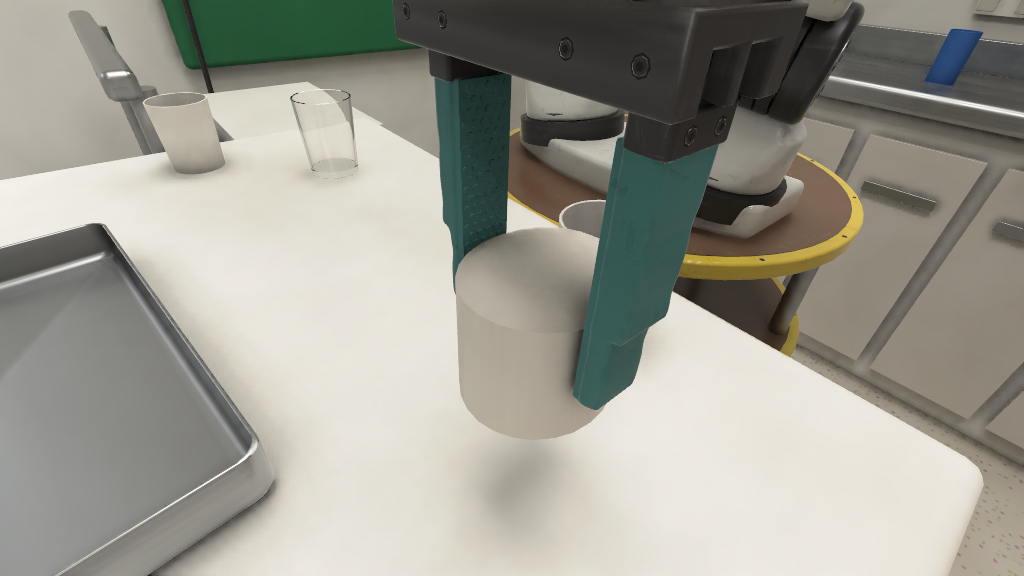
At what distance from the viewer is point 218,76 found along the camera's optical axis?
1444 millimetres

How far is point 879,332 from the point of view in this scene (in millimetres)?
1522

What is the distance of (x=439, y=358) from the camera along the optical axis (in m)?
0.33

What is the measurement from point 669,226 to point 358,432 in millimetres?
228

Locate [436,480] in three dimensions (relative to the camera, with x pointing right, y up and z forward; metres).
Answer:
(-0.042, -0.106, 0.255)

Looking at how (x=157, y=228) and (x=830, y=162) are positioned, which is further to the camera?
(x=830, y=162)

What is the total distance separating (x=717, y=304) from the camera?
2.736 feet

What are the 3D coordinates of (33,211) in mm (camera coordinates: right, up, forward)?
(-493, 79, 478)

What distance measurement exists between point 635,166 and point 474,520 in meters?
0.20

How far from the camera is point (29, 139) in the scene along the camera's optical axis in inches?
49.03

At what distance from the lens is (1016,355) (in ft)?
4.13

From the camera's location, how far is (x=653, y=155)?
107mm

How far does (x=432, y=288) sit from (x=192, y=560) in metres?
0.23

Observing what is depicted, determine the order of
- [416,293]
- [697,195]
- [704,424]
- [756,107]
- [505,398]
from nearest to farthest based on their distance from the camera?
[697,195]
[505,398]
[704,424]
[416,293]
[756,107]

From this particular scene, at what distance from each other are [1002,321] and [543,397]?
1702mm

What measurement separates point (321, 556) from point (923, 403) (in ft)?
6.31

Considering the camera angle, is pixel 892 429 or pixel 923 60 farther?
pixel 923 60

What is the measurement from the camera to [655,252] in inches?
5.03

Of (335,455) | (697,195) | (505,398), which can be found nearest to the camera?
(697,195)

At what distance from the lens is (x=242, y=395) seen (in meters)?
0.30

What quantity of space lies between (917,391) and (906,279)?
1.245 ft

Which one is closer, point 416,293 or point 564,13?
point 564,13

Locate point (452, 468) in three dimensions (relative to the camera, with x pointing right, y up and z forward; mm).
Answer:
(-34, -102, 261)
